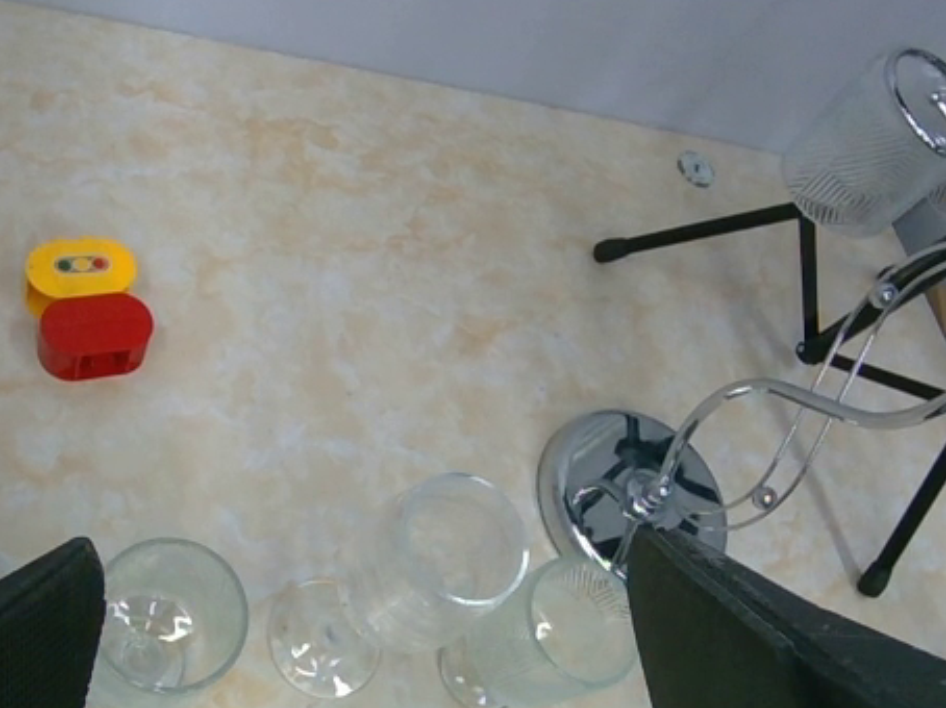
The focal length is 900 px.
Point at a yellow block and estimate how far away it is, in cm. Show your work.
Pixel: (84, 267)
Edge pixels: (27, 284), (131, 254)
Size in the image = √((131 - 27)² + (284 - 254)²) = 108 px
Physical size ≈ 6.3 cm
Distance = focal length · physical size / size in the image = 900 · 6.3 / 108 = 52.5 cm
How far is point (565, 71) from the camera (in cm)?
78.1
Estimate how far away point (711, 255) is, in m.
0.804
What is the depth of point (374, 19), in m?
0.702
